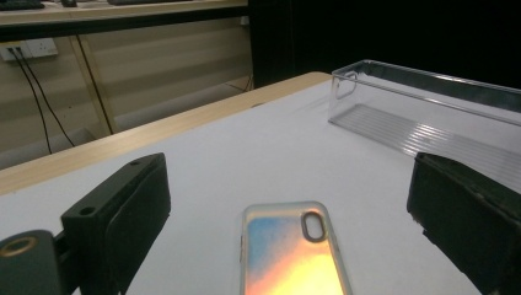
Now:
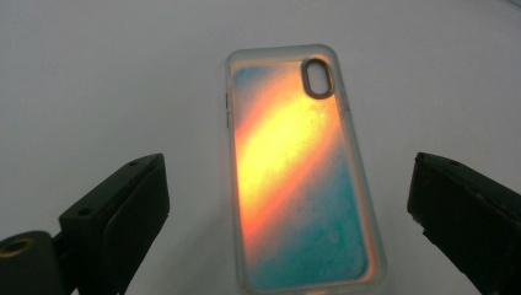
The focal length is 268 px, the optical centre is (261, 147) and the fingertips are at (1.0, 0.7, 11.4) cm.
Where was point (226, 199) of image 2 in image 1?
out of view
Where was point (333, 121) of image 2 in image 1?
[327, 260]
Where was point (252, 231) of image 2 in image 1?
out of view
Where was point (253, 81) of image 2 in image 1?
[263, 228]
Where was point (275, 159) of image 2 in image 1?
[279, 291]
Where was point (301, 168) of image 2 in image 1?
out of view
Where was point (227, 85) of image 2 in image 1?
[243, 229]
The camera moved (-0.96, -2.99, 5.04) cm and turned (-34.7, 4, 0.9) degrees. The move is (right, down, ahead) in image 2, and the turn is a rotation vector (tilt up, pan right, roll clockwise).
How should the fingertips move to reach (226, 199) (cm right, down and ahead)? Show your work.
In image 1: out of view, so can't triangulate
Depth ≈ 15.0 cm
Right of the camera = (x - centre x) × depth / focal length = (226 - 261) × 15.0 / 268 = -2.0 cm
Down from the camera = (y - centre y) × depth / focal length = (199 - 147) × 15.0 / 268 = 2.9 cm
Offset = (right, down, depth) - fingertips = (-2.0, 2.9, 15.0) - (1.0, 0.7, 11.4) = (-3.0, 2.2, 3.6) cm
Would the fingertips close on that exact spot? no
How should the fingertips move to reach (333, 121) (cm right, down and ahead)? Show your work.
In image 1: (327, 260)
Lens distortion: small
Corrected for the turn = (327, 260) rotated by (34.7, -4, -0.9) degrees = (304, 90)
Shift in y = 90 - 121 = -31 px
Pixels from centre = 90 - 147 = -57 px
Depth = (focal length × move down - pixels from centre × move ahead) / shift = (268 × (-2.99) - (-57) × 5.04) / (-31) = (-801.32 - (-287.28)) / (-31) = -514.04 / (-31) = 16.6 cm
Right of the camera = (x - centre x) × depth / focal length = (333 - 261) × 16.6 / 268 = 4.5 cm
Down from the camera = (y - centre y) × depth / focal length = (121 - 147) × 16.6 / 268 = -1.6 cm
Offset = (right, down, depth) - fingertips = (4.5, -1.6, 16.6) - (1.0, 0.7, 11.4) = (3.5, -2.3, 5.2) cm
Would the fingertips close on that exact spot? no
